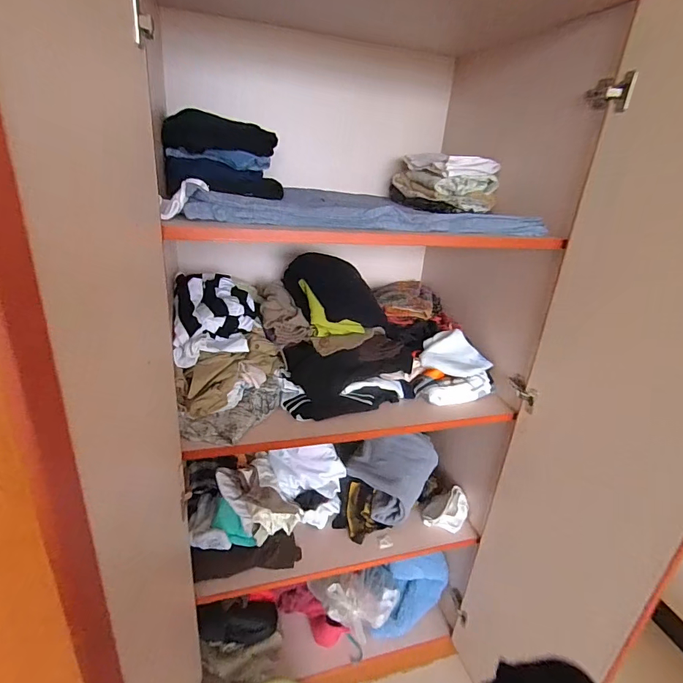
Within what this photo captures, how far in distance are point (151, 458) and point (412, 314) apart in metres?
0.812

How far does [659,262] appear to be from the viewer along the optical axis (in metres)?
0.733

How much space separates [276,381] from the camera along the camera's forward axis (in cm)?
100.3

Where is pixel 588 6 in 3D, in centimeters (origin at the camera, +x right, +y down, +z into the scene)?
(54.9, -74.5, 93.8)

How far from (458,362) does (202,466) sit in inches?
30.98

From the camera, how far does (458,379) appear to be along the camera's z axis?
1.108m

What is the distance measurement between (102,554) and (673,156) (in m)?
1.153

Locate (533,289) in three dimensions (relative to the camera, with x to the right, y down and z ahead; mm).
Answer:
(457, -125, 1003)

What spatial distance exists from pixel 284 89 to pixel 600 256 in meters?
1.046

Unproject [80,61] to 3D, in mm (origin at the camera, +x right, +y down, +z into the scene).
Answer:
(-272, -292, 440)

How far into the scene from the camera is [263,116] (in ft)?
4.374

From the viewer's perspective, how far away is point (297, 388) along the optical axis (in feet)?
3.277

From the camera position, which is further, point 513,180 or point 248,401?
point 513,180

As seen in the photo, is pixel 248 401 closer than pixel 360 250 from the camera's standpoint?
Yes

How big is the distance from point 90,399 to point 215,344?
387 mm

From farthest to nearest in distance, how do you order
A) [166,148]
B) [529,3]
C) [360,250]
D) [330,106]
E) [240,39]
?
1. [360,250]
2. [330,106]
3. [240,39]
4. [529,3]
5. [166,148]

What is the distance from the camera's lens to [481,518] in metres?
1.294

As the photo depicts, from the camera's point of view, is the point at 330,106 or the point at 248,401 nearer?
the point at 248,401

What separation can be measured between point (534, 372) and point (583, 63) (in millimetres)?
726

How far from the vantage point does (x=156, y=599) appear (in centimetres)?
75.8

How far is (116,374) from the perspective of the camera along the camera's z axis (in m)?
0.653

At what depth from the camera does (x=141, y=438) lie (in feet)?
2.369

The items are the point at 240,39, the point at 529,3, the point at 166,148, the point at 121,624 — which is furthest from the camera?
the point at 240,39
